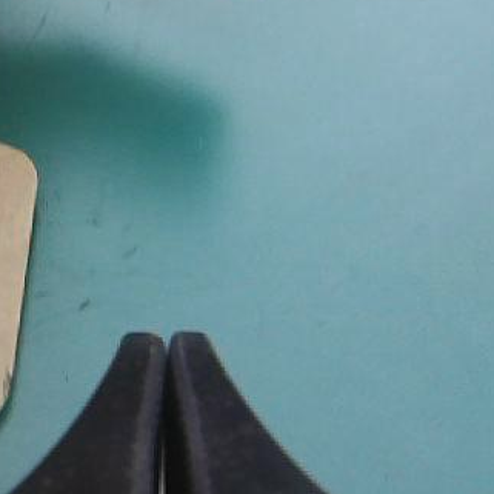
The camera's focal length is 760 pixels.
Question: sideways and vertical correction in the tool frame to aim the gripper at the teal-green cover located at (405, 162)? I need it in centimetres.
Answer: Right: 11.7 cm; down: 4.5 cm.

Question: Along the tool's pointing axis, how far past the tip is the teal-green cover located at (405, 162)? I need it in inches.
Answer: 9.6 in.

